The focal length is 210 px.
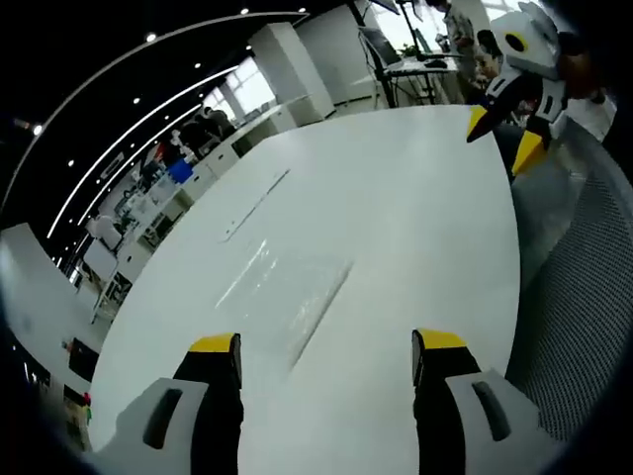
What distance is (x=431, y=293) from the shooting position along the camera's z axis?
217 millimetres

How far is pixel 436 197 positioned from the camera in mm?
310

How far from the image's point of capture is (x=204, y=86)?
14.061 ft

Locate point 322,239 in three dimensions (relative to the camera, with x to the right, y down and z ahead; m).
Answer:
(0.000, 0.000, 0.356)

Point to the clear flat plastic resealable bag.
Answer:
(287, 292)

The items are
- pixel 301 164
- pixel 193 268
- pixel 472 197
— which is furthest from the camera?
pixel 301 164

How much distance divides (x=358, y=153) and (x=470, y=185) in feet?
1.025

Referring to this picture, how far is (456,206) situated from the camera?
280 millimetres

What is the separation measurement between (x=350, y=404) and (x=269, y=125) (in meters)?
3.370

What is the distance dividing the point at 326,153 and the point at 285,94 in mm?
4312

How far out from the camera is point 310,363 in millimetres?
221

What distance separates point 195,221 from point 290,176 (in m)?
0.472

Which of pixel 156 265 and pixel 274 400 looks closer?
pixel 274 400

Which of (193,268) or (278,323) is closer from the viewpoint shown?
(278,323)

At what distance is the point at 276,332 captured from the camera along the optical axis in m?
0.269

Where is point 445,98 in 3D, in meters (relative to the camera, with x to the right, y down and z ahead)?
(1.219, -1.403, 1.461)

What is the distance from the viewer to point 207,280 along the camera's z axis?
0.430m

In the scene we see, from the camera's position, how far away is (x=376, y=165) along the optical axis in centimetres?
44.7
